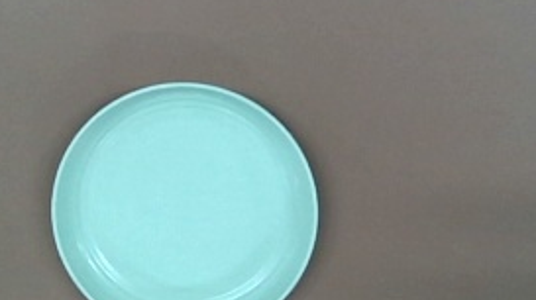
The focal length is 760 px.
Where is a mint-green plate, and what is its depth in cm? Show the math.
Position in the image: (187, 212)
Endpoints: (52, 211), (317, 211)
Span in pixels = 317 - 52 = 265 px
True span: about 19.8 cm
Depth = focal length * true span / span in pixels = 760 * 19.8 / 265 = 56.8 cm
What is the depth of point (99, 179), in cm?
57.8
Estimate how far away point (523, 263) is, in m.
0.592
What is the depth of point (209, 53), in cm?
57.3
